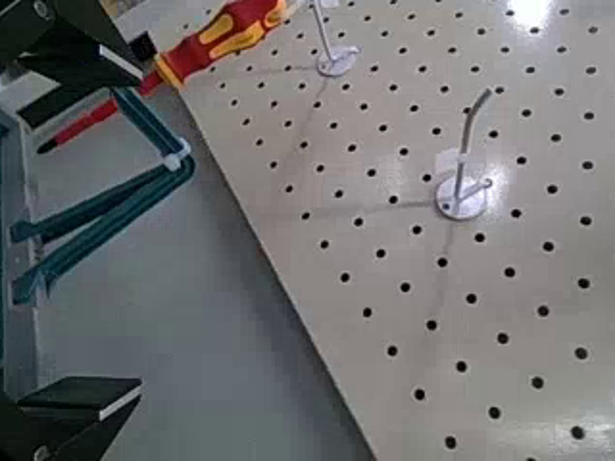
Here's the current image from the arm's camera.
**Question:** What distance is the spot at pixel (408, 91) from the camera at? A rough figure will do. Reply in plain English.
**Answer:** Close to 0.33 m.

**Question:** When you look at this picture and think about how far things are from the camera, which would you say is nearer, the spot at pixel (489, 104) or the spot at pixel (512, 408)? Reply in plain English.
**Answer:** The spot at pixel (512, 408) is in front.

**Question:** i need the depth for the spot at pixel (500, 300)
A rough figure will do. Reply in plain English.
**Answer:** That's 0.24 m.

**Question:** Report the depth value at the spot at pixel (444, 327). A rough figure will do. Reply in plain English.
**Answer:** The depth is 0.24 m.

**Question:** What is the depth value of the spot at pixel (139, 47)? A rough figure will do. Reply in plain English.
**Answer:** I'd say 0.48 m.

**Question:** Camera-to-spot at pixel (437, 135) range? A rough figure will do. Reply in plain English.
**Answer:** Its depth is about 0.30 m.

